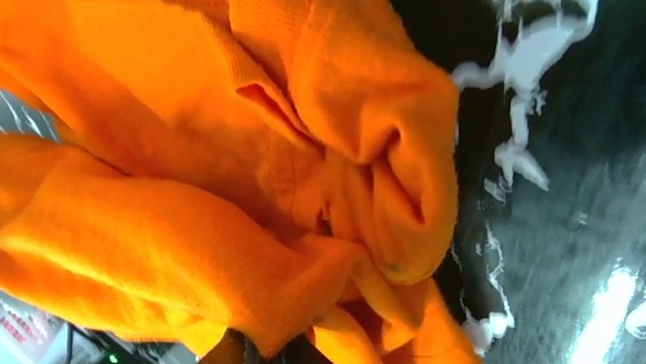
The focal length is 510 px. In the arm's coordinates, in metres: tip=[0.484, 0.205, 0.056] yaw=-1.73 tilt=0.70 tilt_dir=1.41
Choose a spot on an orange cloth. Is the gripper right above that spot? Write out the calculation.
Orange cloth: at (249, 180)
Going straight down, the gripper lands at: (356, 220)
Error right in the picture ≈ -0.025 m
Error up in the picture ≈ 0.021 m
Picture right, in the arm's axes = (cos(yaw), sin(yaw)) = (cos(-1.73), sin(-1.73)) = (-0.159, -0.987)
Picture up, in the arm's axes = (-sin(yaw), cos(yaw)) = (0.987, -0.159)
Move = error right × picture right + error up × picture up = -0.025 × (-0.159, -0.987) + 0.021 × (0.987, -0.159) = (0.025, 0.021) m
Target = tip + move = (0.484, 0.205) + (0.025, 0.021) = (0.509, 0.226) m
Length of the move = √(0.025² + 0.021²) = 0.033 m
Lined up (within 0.02 m)? 0.033 ≥ 0.02, so no
